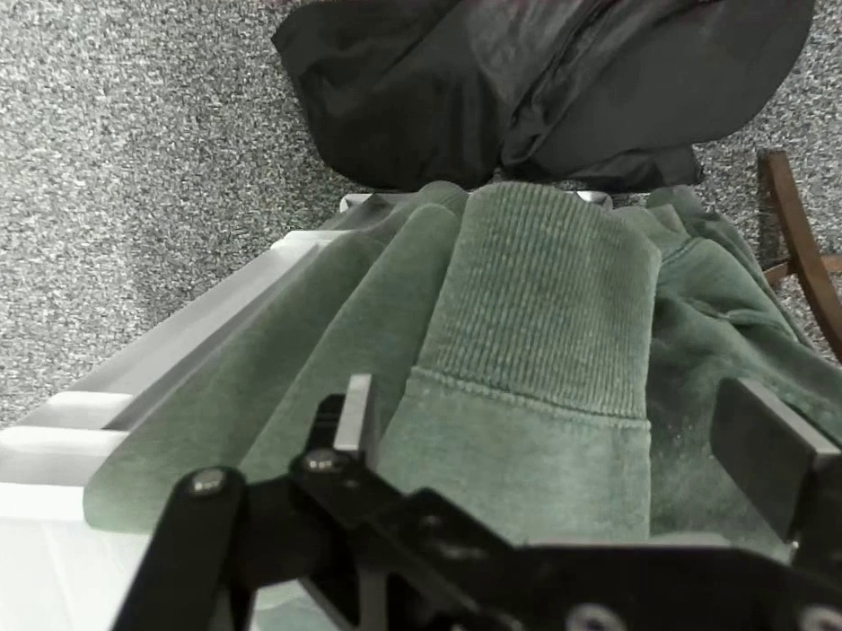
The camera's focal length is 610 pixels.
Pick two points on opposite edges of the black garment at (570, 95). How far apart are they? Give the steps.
Actual size ≈ 57.6 cm
Edges: (297, 95), (771, 95)
Size in the image = 771 - 297 = 474 px
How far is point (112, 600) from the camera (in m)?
0.342
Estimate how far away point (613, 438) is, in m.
0.195
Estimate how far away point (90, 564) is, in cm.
32.3
